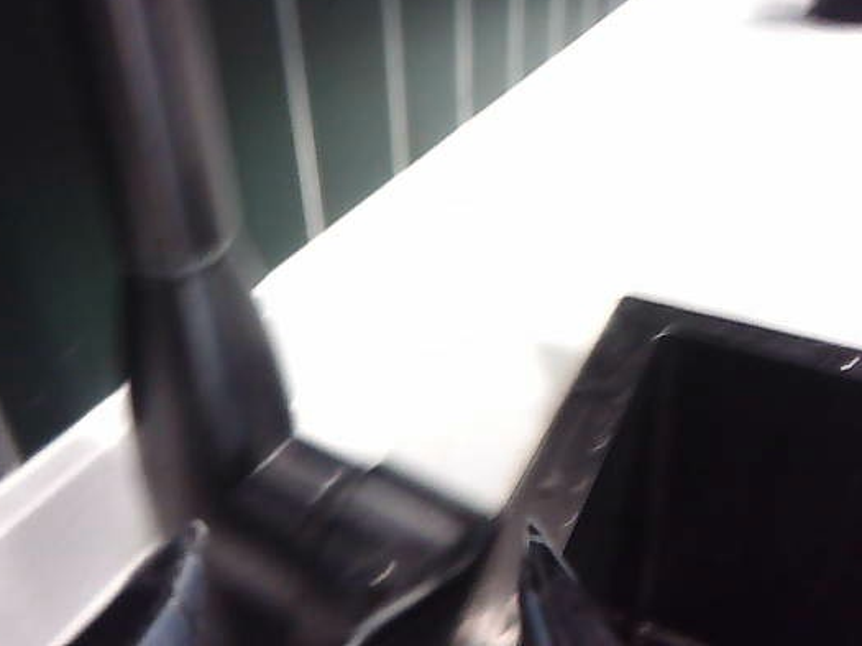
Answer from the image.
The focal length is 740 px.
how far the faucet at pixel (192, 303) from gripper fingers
Approx. 8.3 centimetres.
